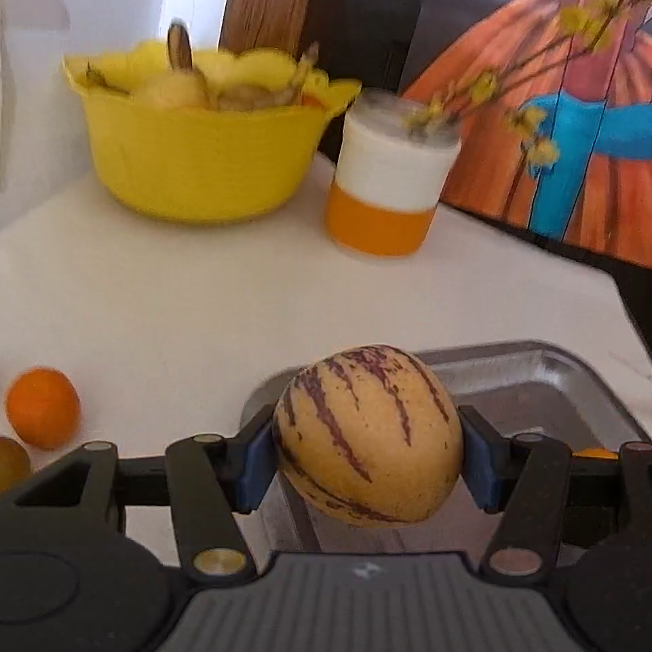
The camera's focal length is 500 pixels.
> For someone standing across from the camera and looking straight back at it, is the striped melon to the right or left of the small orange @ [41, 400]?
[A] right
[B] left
B
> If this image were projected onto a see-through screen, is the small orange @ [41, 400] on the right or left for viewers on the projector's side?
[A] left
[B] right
A
